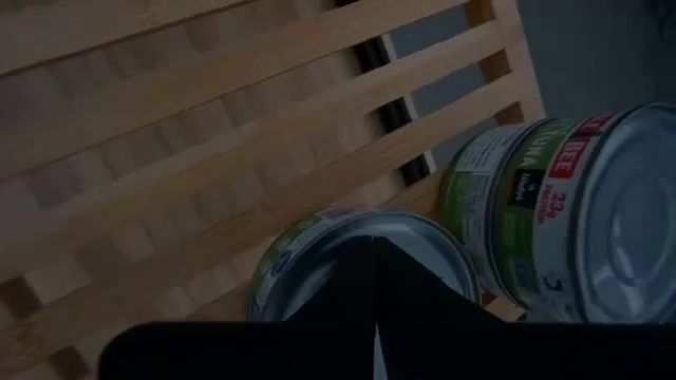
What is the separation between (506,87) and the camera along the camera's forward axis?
17.3 centimetres

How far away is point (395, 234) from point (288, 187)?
46mm

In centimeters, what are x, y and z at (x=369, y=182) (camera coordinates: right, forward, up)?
(1.3, 14.9, 0.4)

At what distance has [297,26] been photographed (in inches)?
5.19

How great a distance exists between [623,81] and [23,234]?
199.4cm

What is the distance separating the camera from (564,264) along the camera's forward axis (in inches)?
4.21

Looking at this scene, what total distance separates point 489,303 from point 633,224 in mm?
81

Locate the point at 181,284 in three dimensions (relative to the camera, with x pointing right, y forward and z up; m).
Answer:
(-0.058, 0.124, -0.034)

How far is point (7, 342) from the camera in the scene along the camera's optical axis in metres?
0.107

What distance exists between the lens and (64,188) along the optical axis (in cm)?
24.2

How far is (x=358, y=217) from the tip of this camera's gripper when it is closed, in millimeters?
12

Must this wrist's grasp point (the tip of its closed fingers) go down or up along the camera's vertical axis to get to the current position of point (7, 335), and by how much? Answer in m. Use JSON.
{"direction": "down", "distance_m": 0.026}

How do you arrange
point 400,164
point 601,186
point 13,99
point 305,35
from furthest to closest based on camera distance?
1. point 13,99
2. point 400,164
3. point 305,35
4. point 601,186

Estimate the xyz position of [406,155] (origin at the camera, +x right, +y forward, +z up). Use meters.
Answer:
(0.030, 0.154, 0.017)

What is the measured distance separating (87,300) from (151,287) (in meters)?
0.019

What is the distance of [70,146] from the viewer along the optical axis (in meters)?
0.108

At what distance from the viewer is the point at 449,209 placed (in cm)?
15.4

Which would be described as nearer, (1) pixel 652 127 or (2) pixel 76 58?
(1) pixel 652 127

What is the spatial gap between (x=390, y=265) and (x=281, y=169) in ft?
0.754

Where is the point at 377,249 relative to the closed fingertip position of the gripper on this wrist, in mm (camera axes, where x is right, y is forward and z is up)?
(0, -15, 3)

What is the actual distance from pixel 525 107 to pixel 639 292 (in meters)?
0.100

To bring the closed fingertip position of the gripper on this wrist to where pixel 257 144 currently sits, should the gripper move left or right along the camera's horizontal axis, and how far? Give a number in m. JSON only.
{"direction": "left", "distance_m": 0.042}

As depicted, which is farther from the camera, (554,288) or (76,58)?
(76,58)

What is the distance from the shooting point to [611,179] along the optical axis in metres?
0.109

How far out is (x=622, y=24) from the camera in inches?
57.70

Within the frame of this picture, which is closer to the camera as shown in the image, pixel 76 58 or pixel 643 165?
pixel 643 165

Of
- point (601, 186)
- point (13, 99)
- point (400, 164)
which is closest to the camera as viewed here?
point (601, 186)
